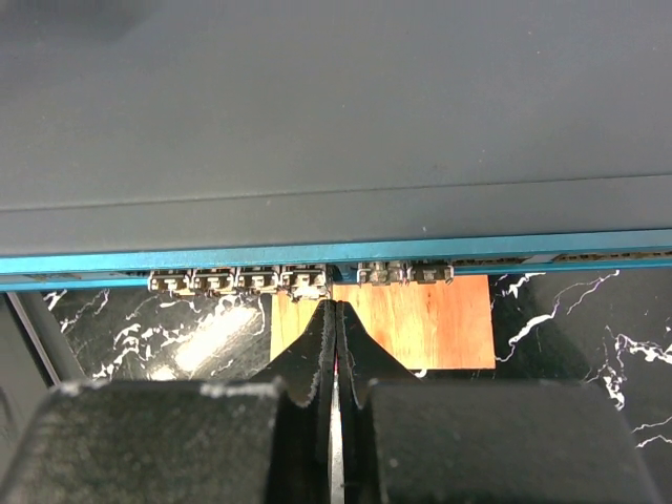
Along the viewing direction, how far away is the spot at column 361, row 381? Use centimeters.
8.0

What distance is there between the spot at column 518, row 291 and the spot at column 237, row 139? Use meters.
0.361

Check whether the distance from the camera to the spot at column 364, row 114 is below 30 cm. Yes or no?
yes

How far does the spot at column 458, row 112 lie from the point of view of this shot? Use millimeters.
126

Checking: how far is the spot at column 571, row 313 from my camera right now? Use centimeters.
40.1

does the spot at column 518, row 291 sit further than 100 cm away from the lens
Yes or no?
no

